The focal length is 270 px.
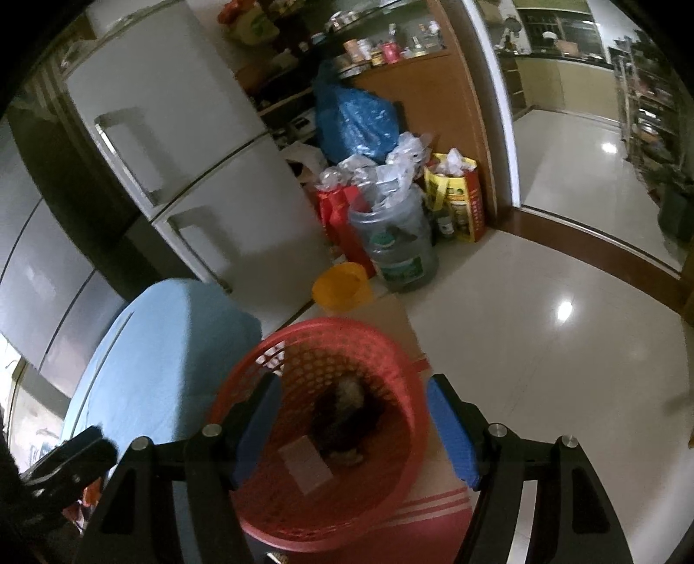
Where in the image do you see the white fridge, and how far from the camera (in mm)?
(208, 165), 684 mm

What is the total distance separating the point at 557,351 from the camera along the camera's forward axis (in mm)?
618

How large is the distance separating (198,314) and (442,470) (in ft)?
1.25

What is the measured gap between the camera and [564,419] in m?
0.49

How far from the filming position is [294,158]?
3.320 ft

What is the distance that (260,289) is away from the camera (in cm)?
99.3

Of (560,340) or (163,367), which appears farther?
(560,340)

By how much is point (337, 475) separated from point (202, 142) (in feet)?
3.03

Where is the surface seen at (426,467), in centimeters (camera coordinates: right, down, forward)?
(8.6, 18.6, 25.7)

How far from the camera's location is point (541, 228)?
3.034ft

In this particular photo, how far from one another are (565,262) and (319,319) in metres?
1.01

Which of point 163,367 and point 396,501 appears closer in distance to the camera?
point 396,501

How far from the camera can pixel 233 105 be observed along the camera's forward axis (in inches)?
24.75

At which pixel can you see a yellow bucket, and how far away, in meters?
(341, 286), 0.905 meters

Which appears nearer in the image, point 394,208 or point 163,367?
point 163,367

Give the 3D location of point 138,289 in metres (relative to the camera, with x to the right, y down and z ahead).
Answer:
(-0.841, -0.062, 0.806)

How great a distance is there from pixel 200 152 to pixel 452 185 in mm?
870

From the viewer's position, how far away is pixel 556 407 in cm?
52.6

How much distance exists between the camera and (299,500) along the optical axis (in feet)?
0.77
